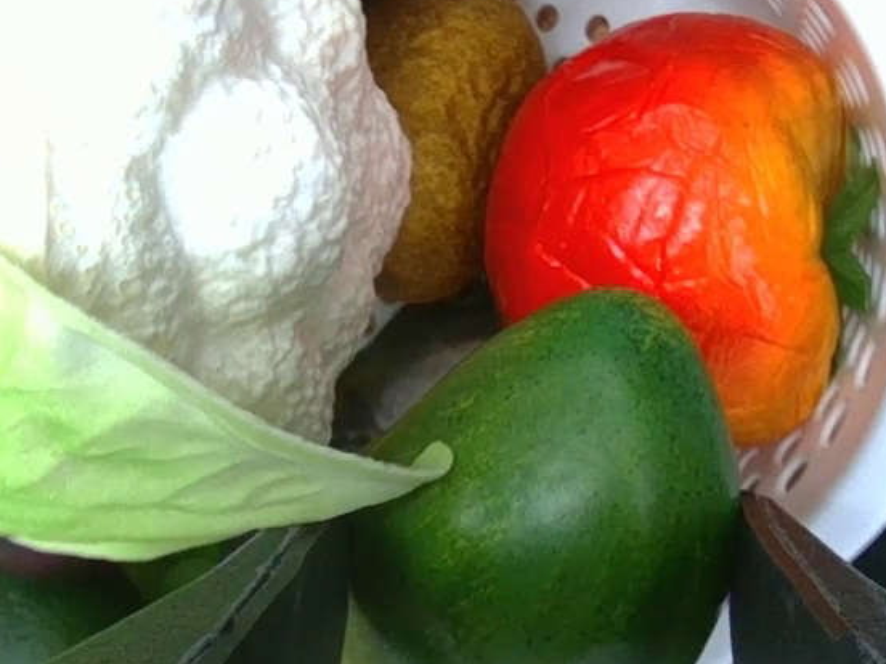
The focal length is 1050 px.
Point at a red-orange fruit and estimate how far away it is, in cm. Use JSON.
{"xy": [681, 206], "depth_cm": 16.6}
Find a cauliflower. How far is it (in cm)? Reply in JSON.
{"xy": [161, 100], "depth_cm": 11.6}
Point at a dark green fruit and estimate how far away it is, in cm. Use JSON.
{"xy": [512, 640], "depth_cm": 13.0}
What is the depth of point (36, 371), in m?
0.11
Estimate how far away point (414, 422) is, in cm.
14.2
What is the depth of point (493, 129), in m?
0.20
